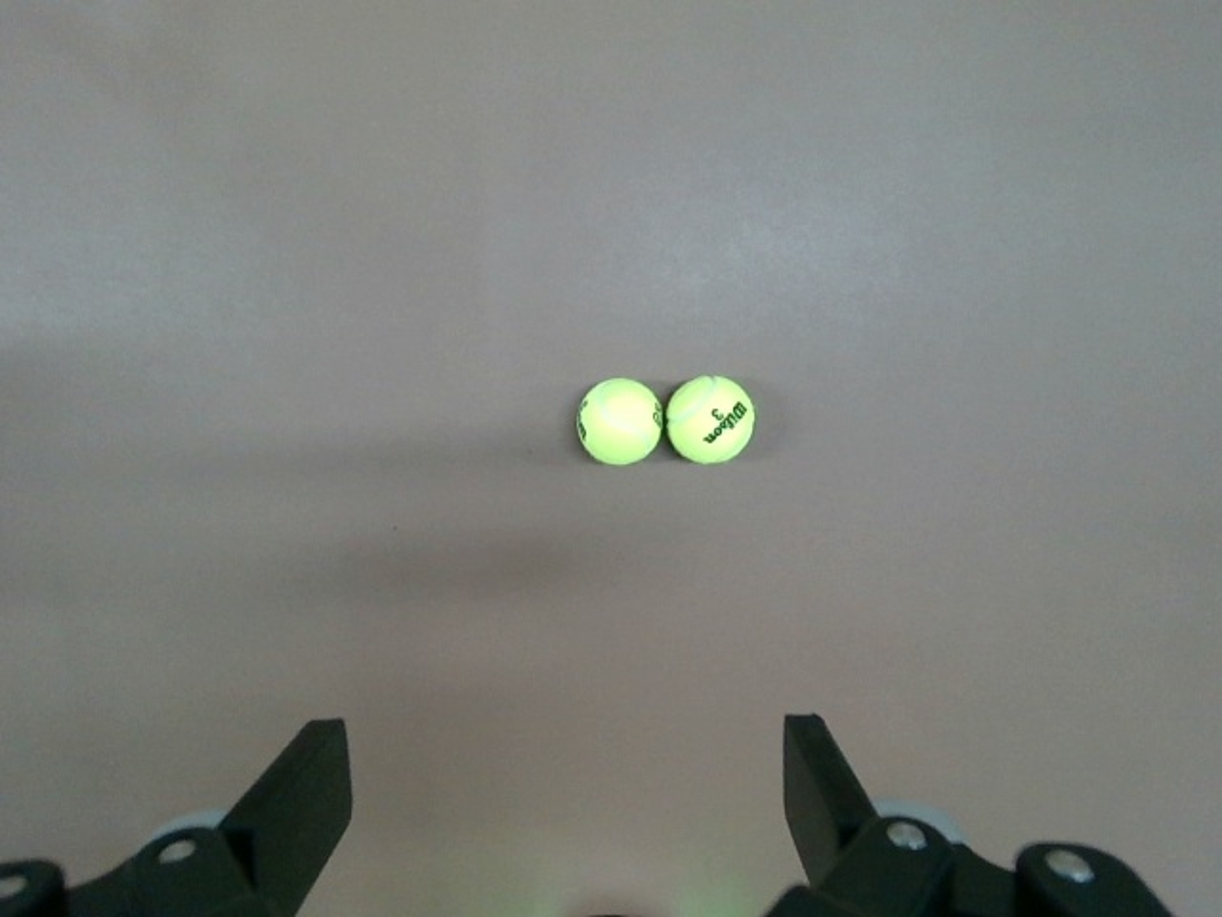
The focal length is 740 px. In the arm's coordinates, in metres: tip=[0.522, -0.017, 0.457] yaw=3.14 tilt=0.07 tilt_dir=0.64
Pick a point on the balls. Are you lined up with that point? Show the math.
Balls: at (621, 423)
Spot straight below the gripper: (625, 455)
Gap right in the picture ≈ -0.003 m
Gap up in the picture ≈ 0.025 m
Picture right, in the arm's axes = (cos(yaw), sin(yaw)) = (cos(3.14), sin(3.14)) = (-1.000, 0.002)
Picture up, in the arm's axes = (-sin(yaw), cos(yaw)) = (-0.002, -1.000)
Move = gap right × picture right + gap up × picture up = -0.003 × (-1.000, 0.002) + 0.025 × (-0.002, -1.000) = (0.003, -0.025) m
New position = tip + move = (0.522, -0.017) + (0.003, -0.025) = (0.525, -0.042) m
Length of the move = √(0.003² + (-0.025)²) = 0.025 m
Lined up (within 0.02 m)? 0.025 ≥ 0.02, so no
